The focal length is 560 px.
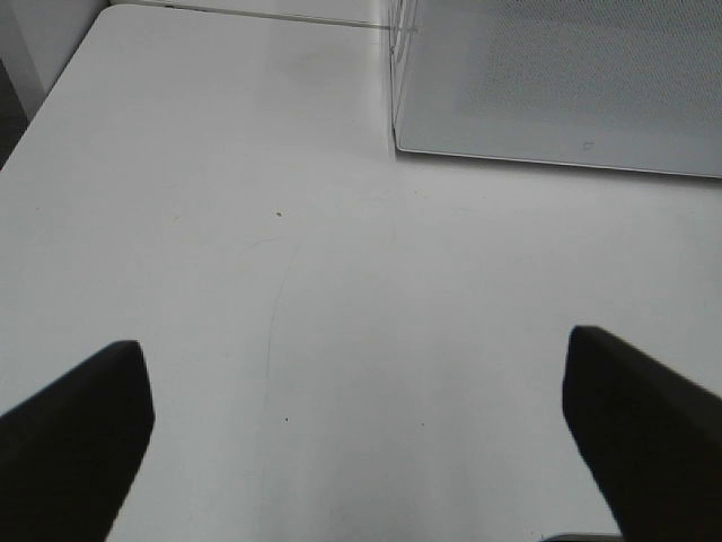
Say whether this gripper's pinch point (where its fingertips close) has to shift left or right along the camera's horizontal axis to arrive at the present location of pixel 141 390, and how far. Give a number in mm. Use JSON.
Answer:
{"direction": "left", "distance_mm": 45}

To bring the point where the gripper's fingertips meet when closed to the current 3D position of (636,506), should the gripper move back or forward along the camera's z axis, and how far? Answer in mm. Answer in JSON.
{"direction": "back", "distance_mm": 24}

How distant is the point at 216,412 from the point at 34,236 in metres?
0.224

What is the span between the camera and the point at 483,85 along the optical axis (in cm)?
47.5

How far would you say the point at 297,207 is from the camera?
0.501m

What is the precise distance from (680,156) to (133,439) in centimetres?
55.6

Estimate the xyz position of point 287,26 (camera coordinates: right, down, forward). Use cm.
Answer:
(-9.3, -28.4, 72.4)

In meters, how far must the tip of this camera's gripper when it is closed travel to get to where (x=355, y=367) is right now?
0.281

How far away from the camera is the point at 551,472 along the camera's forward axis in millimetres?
358

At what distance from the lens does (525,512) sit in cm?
34.0

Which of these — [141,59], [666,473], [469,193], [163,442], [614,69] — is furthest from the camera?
[141,59]

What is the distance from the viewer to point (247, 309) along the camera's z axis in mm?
422

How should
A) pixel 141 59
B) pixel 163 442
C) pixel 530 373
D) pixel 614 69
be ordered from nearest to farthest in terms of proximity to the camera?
1. pixel 163 442
2. pixel 530 373
3. pixel 614 69
4. pixel 141 59

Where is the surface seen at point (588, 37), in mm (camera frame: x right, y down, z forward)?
(179, -162, 438)

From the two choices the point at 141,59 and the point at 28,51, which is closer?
the point at 28,51

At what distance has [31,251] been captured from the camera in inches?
17.47

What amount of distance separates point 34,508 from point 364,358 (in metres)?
0.328

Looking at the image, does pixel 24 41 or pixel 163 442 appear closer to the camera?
pixel 163 442

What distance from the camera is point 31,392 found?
36.5 centimetres

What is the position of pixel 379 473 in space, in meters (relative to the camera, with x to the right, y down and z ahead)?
(0.013, 0.141, 0.348)

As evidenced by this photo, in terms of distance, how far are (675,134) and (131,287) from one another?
48.6 cm

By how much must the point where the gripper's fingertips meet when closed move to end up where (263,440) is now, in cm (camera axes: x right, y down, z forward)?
(-6.1, 9.2, 23.4)

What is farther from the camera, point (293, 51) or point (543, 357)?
point (293, 51)

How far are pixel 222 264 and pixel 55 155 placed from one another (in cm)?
21.3

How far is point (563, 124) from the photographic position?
0.505 metres

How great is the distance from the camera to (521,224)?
1.661ft

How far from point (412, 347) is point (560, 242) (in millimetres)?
179
